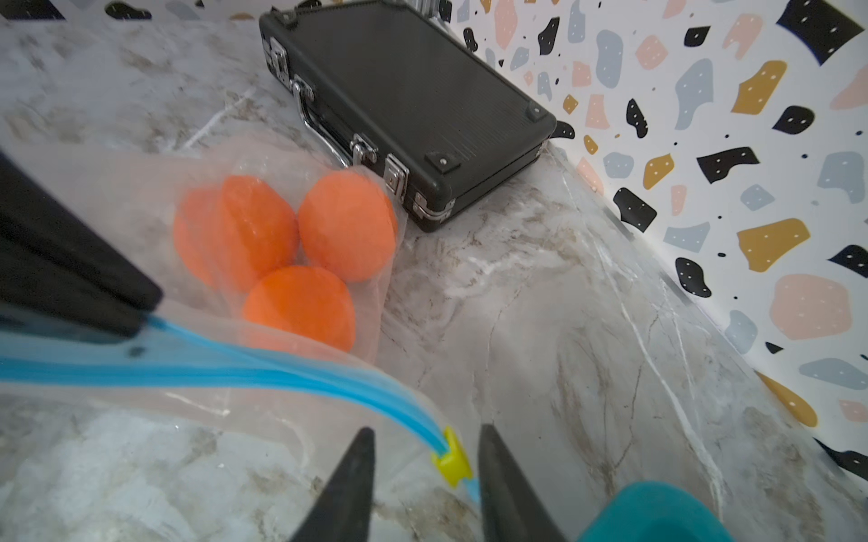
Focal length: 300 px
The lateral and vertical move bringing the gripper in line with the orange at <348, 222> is 0.058 m left and 0.019 m up.
